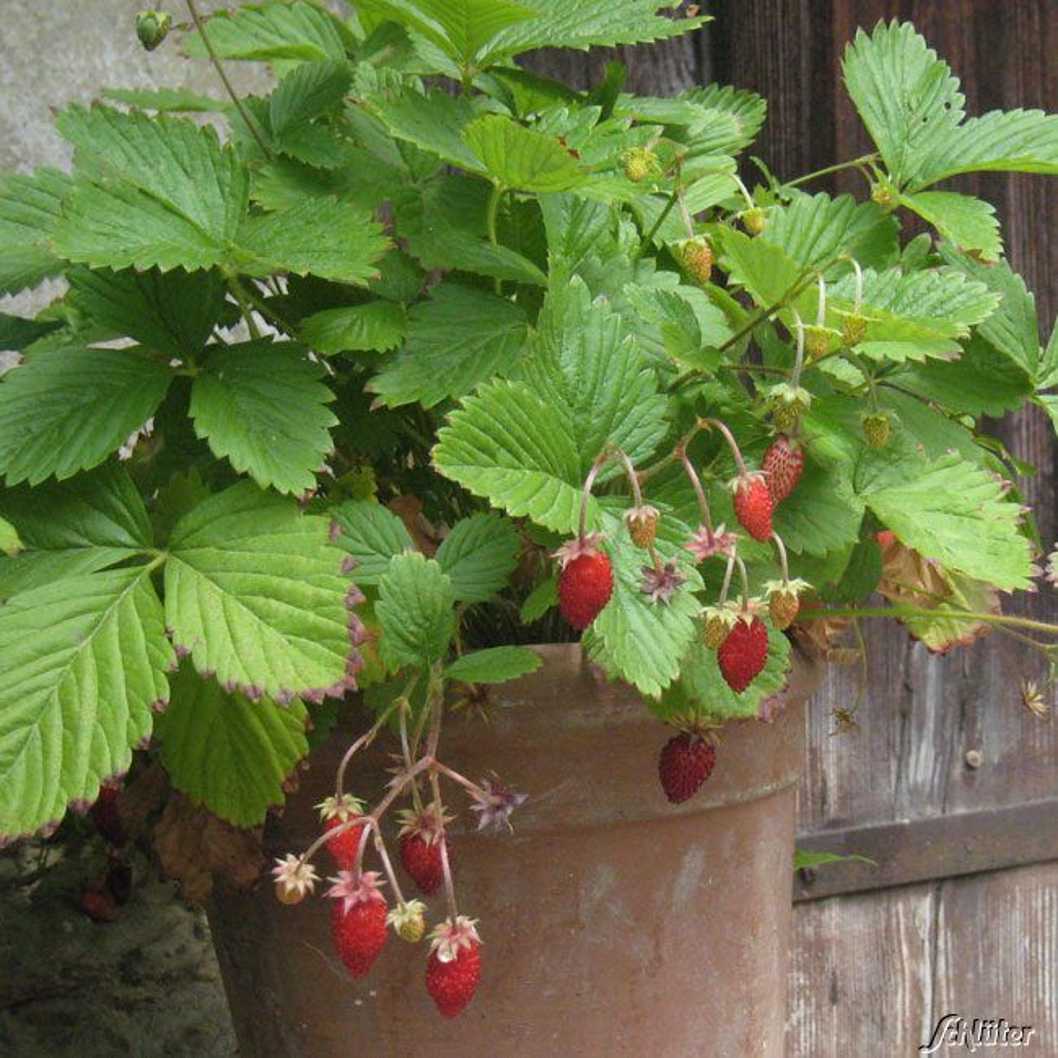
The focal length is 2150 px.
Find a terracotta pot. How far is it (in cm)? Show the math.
Location: (557, 896)
Edge pixels: (225, 983), (791, 832)
Size in the image = sqrt((791 - 225)**2 + (983 - 832)**2) = 586 px
Physical size ~ 16.3 cm
Distance from the camera = focal length * physical size / size in the image = 2150 * 16.3 / 586 = 59.8 cm
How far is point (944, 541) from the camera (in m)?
0.56
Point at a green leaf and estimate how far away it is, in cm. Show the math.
Location: (261, 596)
Edge pixels: (199, 505), (326, 695)
Size in the image = sqrt((326 - 199)**2 + (695 - 505)**2) = 229 px
Physical size ~ 5.6 cm
Distance from the camera = focal length * physical size / size in the image = 2150 * 5.6 / 229 = 52.6 cm
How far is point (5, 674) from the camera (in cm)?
51.6
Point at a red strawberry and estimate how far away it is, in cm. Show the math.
Location: (357, 920)
Edge pixels: (350, 871), (360, 975)
Size in the image = sqrt((360 - 350)**2 + (975 - 871)**2) = 104 px
Physical size ~ 2.4 cm
Distance from the camera = focal length * physical size / size in the image = 2150 * 2.4 / 104 = 49.6 cm
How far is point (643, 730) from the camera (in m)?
0.59
